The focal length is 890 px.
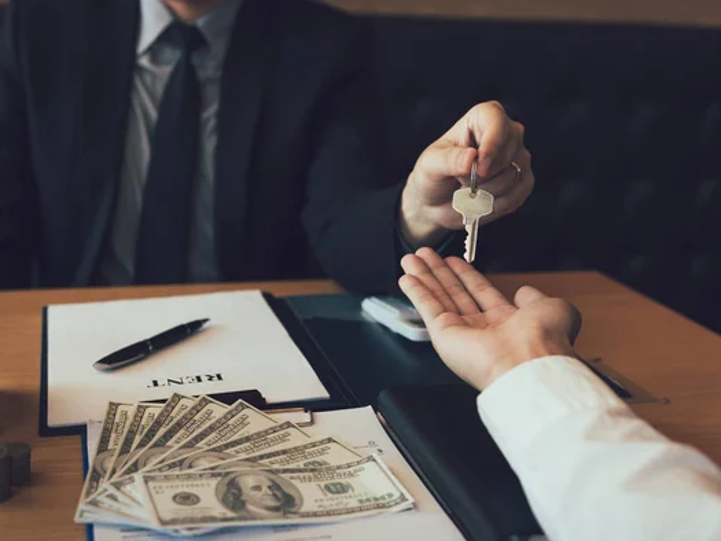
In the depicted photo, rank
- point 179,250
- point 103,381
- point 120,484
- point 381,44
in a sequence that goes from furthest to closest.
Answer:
point 381,44, point 179,250, point 103,381, point 120,484

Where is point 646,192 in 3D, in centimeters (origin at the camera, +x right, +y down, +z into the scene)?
(62, -17, 195)

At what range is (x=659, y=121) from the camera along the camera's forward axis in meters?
1.92

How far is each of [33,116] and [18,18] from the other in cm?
14

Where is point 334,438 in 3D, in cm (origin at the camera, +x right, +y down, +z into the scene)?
(-2, 13, 69)

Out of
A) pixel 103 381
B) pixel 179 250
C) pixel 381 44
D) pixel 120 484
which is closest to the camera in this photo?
pixel 120 484

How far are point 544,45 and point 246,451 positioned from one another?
4.57 ft

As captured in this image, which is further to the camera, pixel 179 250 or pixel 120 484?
pixel 179 250

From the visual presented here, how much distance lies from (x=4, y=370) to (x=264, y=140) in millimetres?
622

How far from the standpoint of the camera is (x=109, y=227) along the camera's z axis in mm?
1298

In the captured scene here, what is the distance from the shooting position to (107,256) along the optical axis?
134cm

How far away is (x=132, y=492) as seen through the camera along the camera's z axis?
0.59 metres

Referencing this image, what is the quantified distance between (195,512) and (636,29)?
5.31 feet

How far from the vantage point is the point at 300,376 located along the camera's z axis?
0.83 metres

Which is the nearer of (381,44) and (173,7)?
(173,7)

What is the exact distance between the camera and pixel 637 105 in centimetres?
191

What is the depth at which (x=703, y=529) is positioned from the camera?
1.75 feet

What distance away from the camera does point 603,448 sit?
1.86 feet

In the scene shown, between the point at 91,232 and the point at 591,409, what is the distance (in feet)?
3.01

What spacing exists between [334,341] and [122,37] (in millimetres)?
638

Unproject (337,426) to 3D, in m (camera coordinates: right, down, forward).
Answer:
(-0.02, 0.13, 0.73)

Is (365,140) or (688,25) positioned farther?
(688,25)

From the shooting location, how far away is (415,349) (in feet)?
3.03
